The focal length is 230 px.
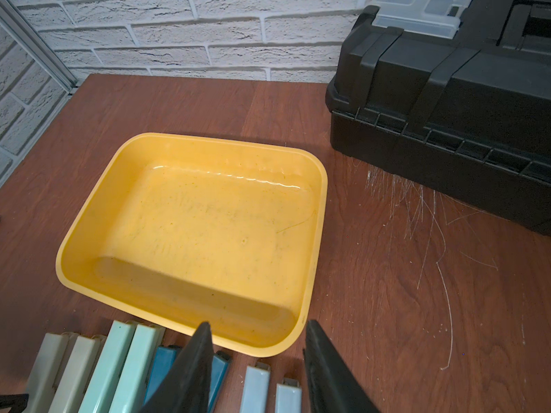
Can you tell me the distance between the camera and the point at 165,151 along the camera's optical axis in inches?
16.33

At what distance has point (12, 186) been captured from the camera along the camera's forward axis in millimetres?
457

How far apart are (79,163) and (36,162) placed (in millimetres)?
115

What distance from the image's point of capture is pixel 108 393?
26.7cm

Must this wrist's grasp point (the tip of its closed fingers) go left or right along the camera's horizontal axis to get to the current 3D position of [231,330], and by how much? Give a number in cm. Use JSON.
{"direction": "left", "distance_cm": 5.2}

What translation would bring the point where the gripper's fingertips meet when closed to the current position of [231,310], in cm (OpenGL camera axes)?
(-5.7, -8.4, -22.1)

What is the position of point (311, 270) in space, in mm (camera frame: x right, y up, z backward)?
(38, -66, -262)

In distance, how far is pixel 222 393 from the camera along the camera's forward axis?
11.06 inches

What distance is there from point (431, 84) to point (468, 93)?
0.107 ft

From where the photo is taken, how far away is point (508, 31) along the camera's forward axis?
0.790 ft

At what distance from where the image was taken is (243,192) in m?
0.393

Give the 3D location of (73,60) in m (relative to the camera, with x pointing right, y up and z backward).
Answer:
(-0.561, 0.379, -0.604)

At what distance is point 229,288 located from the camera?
1.080 ft

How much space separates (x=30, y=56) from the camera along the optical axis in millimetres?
554

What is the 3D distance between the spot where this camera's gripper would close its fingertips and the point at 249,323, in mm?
234

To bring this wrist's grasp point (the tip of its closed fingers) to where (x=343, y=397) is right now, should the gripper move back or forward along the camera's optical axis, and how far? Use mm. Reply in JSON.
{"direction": "back", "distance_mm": 35}

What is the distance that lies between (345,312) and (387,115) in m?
0.236

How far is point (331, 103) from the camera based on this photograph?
1.043 ft

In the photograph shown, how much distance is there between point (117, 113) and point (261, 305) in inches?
20.87

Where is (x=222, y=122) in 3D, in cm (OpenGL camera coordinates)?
(-11.2, 16.4, -47.6)

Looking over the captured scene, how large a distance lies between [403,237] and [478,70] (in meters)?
0.196

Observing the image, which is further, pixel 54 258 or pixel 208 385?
pixel 54 258

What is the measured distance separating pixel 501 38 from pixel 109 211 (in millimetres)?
538

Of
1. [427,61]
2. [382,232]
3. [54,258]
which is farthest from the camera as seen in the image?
[54,258]

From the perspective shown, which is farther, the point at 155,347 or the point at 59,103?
the point at 59,103

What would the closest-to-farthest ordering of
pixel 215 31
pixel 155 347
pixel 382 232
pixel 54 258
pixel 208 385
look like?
pixel 208 385 < pixel 155 347 < pixel 382 232 < pixel 54 258 < pixel 215 31
